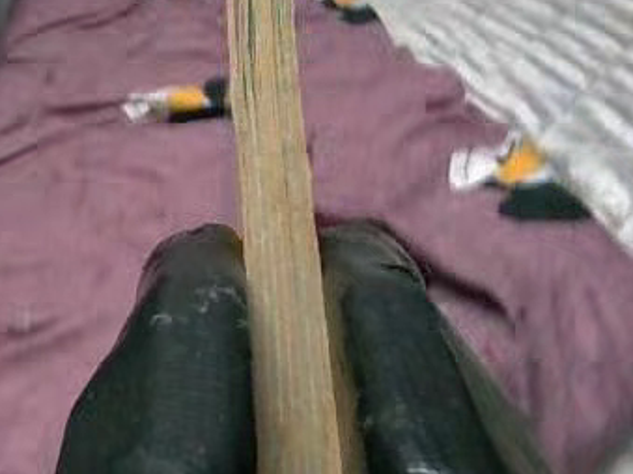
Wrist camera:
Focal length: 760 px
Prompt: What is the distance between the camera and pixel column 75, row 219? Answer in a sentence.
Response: Looking through the camera, pixel column 75, row 219 is about 565 millimeters away.

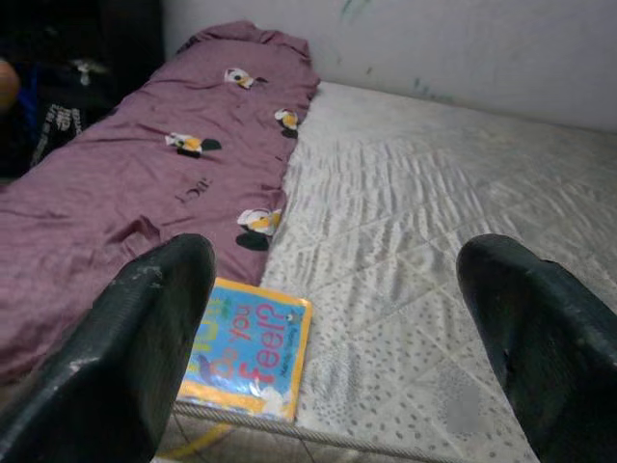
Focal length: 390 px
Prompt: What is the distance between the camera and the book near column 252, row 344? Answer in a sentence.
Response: Looking through the camera, the book near column 252, row 344 is about 494 millimeters away.

